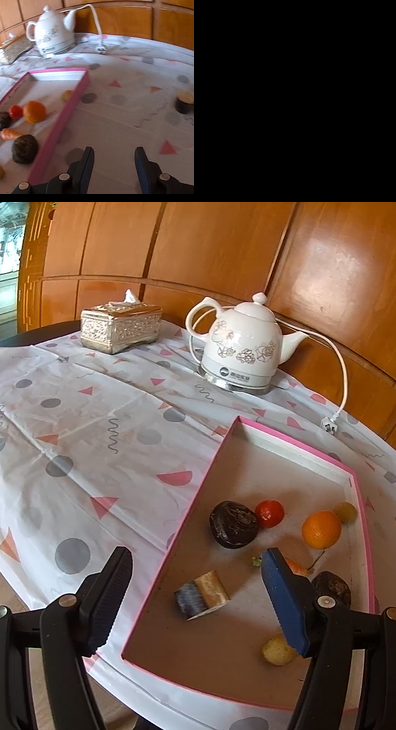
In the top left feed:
What is the depth value of the tray at (56,127)?
A. 10 cm
B. 36 cm
C. 19 cm
D. 5 cm
C
Tell me the distance from the viewpoint to the carrot at (10,134).
A. 5 cm
B. 21 cm
C. 10 cm
D. 3 cm
B
Is the spot at (101,76) nearer to the camera than the dark cut fruit at (184,103), or the other way round?
A. the spot at (101,76)
B. the dark cut fruit at (184,103)
B
Tell me: the spot at (126,25) or the spot at (60,181), which is nearer the camera?
A. the spot at (126,25)
B. the spot at (60,181)
B
